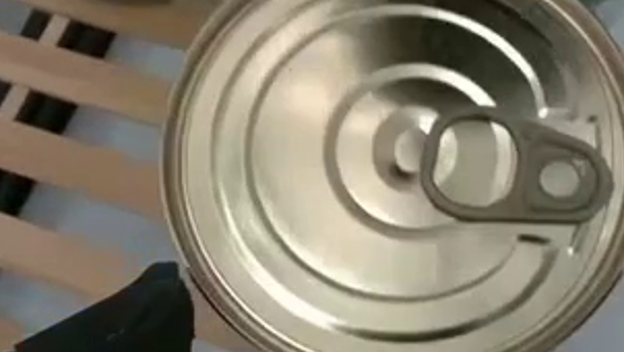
### What's the depth of the point at (174,56) in this frame in millimetres? Roughly is fine.
227 mm.

### I'd like the distance from the camera to the point at (141,193). (Unit: millimetres) Roughly is fine.
206 mm.

### Could you figure out which of the point at (368,44) and the point at (125,7) is farther away?
The point at (125,7).

### Between the point at (125,7) and the point at (523,102), how far is it in millimetres? Roughly is fine.
150 mm.

### So how far away from us is the point at (377,90) in this picture in millimetres? Roughly is fine.
124 mm.

### Give me the depth of the point at (523,102). (Unit: millimetres) Roughly is fine.
121 mm.

### How far from the point at (505,195) is the point at (377,90) in millimetres? Roughly is fine.
30 mm.

### i need the depth for the point at (505,195)
(Unit: millimetres) Roughly is fine.
115 mm.

